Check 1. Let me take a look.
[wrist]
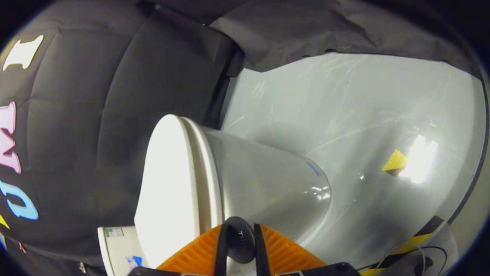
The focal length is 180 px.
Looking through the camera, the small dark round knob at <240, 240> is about 11.8 cm away.
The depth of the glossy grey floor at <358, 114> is 40.1 cm.
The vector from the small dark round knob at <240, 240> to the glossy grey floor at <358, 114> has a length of 43.9 cm.
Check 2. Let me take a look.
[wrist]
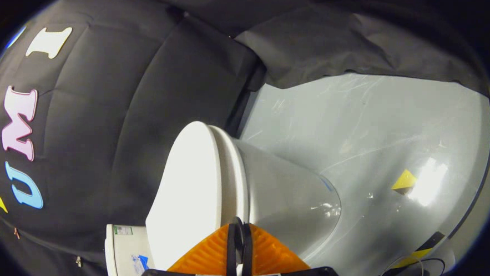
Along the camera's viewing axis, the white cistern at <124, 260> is 31.0 cm out.
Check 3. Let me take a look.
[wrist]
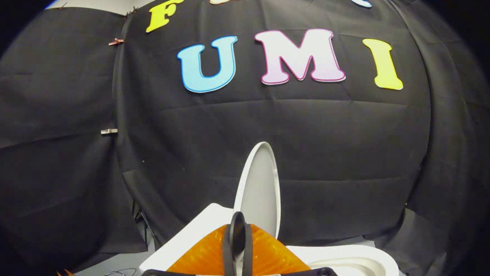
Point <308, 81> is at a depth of 69.6 cm.
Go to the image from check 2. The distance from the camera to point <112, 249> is 32.3 cm.
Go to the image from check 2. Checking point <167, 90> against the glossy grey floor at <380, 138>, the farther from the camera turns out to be point <167, 90>.
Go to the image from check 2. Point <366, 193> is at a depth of 35.8 cm.
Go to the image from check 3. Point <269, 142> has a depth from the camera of 76.4 cm.
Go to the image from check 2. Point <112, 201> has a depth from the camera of 67.5 cm.
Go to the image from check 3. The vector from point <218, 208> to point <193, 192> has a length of 41.3 cm.
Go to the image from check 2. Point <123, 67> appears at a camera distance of 51.8 cm.
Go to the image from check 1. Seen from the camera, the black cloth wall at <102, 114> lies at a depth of 51.6 cm.
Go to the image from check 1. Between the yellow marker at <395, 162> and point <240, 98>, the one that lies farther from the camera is point <240, 98>.
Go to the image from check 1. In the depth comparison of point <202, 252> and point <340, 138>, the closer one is point <202, 252>.
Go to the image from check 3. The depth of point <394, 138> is 62.8 cm.
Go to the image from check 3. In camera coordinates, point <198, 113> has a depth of 83.4 cm.
